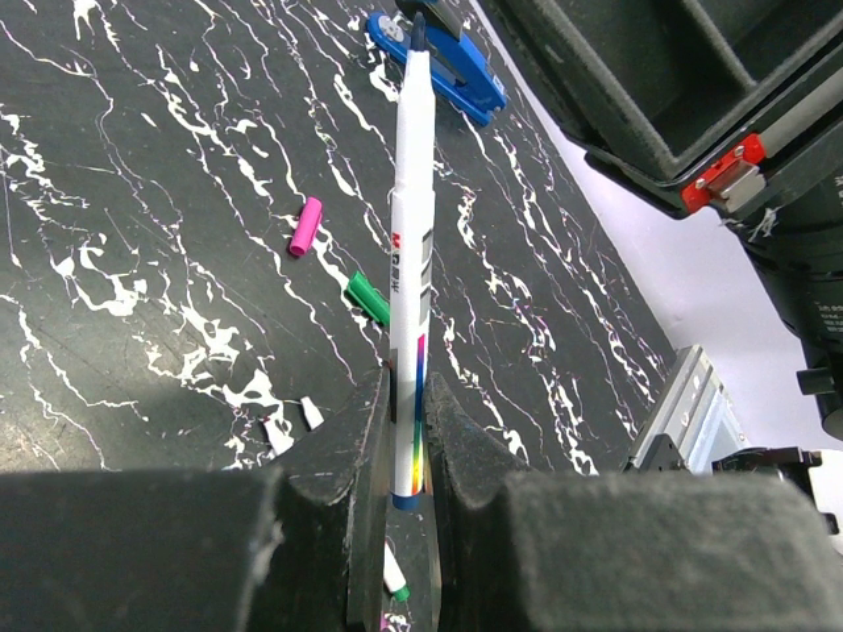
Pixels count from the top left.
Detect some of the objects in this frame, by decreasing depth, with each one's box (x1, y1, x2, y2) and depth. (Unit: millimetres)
blue stapler: [366, 0, 507, 125], 489 mm
green marker cap: [346, 271, 390, 327], 349 mm
pink marker cap: [288, 198, 323, 257], 340 mm

